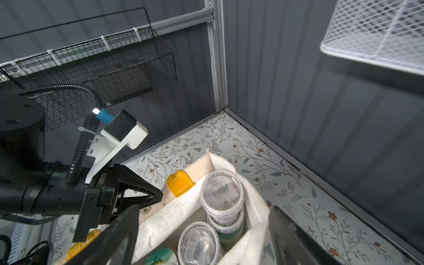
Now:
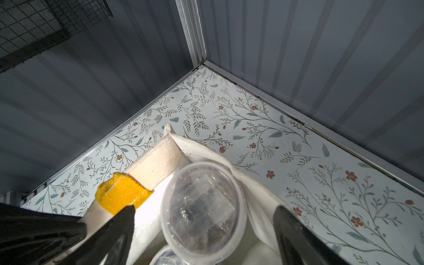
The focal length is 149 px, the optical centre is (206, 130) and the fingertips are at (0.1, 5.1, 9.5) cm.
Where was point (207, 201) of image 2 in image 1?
[224, 190]
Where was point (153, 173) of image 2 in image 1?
[197, 172]
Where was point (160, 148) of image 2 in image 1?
[203, 159]
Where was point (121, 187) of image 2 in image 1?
[180, 177]
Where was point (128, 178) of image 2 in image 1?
[184, 173]
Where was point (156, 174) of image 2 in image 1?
[198, 173]
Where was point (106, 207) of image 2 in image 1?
[170, 187]
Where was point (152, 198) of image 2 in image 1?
[194, 187]
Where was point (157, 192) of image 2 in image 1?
[197, 184]
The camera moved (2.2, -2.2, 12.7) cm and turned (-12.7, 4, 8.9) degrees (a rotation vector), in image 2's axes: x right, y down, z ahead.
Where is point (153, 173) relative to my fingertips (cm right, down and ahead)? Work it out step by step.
Same point in image 1: (197, 172)
Lens distortion: small
Corrected for the turn = (197, 172) rotated by (12.7, -4, -8.9) degrees = (191, 140)
Parallax in x = 191 - 153 = 38 px
Pixels from centre = 191 - 206 = -15 px
Depth = (focal length * move right - pixels from centre * move ahead) / parallax = (149 * 2.2 - (-15) * 12.7) / 38 = (327.8 - (-190.5)) / 38 = 518.3 / 38 = 13.6 cm
Right of the camera ≈ -4.8 cm
Down from the camera ≈ 3.6 cm
Offset = (right, down, depth) - fingertips = (-4.8, 3.6, 13.6) - (0.1, 5.1, 9.5) = (-4.9, -1.5, 4.1) cm
Between the fingers? no
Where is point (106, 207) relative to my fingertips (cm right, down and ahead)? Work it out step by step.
Same point in image 1: (170, 187)
Lens distortion: small
Corrected for the turn = (170, 187) rotated by (12.7, -4, -8.9) degrees = (168, 158)
Parallax in x = 168 - 106 = 62 px
Pixels from centre = 168 - 206 = -38 px
Depth = (focal length * move right - pixels from centre * move ahead) / parallax = (149 * 2.2 - (-38) * 12.7) / 62 = (327.8 - (-482.6)) / 62 = 810.4 / 62 = 13.1 cm
Right of the camera ≈ -8.8 cm
Down from the camera ≈ 6.3 cm
Offset = (right, down, depth) - fingertips = (-8.8, 6.3, 13.1) - (0.1, 5.1, 9.5) = (-8.9, 1.2, 3.6) cm
Between the fingers? no
